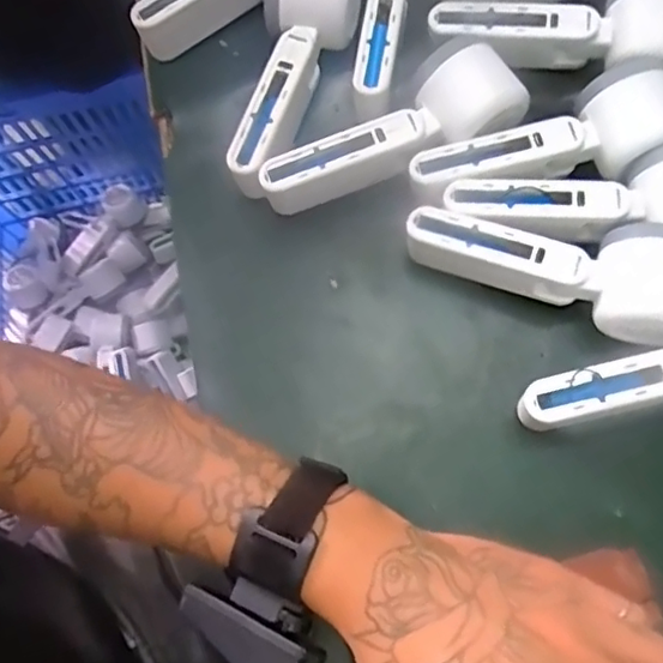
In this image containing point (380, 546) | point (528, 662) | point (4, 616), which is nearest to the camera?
point (528, 662)

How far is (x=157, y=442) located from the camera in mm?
330

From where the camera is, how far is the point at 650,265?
0.351 meters

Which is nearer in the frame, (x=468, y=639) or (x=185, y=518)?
(x=468, y=639)

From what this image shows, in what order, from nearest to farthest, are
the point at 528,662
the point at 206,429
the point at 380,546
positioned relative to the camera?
1. the point at 528,662
2. the point at 380,546
3. the point at 206,429

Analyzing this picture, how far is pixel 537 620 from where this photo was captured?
0.282 meters

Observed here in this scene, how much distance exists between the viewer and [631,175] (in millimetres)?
386

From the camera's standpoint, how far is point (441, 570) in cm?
30.2

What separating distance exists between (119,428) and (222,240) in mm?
144

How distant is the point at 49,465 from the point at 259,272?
6.51 inches

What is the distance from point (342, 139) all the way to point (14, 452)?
23.9cm

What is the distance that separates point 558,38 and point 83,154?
0.716 m

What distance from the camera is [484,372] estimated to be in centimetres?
39.6

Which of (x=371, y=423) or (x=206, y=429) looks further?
(x=371, y=423)

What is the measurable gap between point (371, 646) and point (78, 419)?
0.168m

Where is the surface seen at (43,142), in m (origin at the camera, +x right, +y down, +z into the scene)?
(-0.371, -0.245, 0.882)

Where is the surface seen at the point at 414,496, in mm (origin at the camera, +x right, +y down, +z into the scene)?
(47, 93, 392)

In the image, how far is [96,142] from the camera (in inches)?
35.71

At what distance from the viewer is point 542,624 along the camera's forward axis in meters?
0.281

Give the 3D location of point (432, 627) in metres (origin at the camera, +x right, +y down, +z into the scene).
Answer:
(0.041, 0.120, 0.284)

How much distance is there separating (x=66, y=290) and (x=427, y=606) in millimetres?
841

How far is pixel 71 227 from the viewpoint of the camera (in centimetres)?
103.9

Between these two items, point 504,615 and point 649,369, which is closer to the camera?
point 504,615
